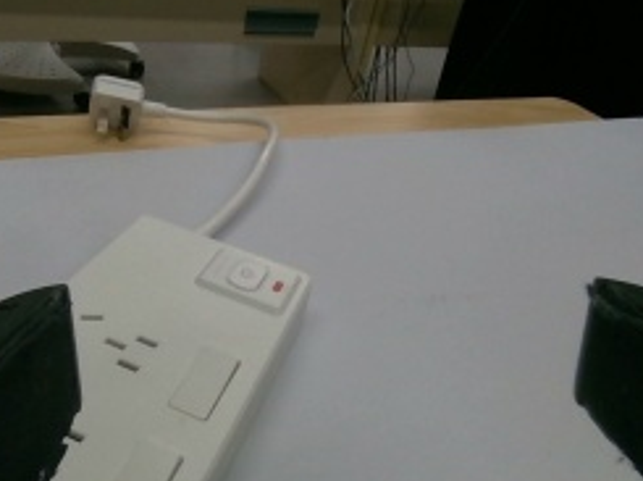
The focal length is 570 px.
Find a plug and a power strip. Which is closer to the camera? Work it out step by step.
Plug: pixel (114, 93), depth: about 39.2 cm
Power strip: pixel (187, 306), depth: about 22.3 cm
Depths: 22.3 < 39.2
Closer to the camera: power strip
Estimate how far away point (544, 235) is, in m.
0.36
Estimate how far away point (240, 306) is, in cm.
22.8
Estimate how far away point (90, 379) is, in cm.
18.8
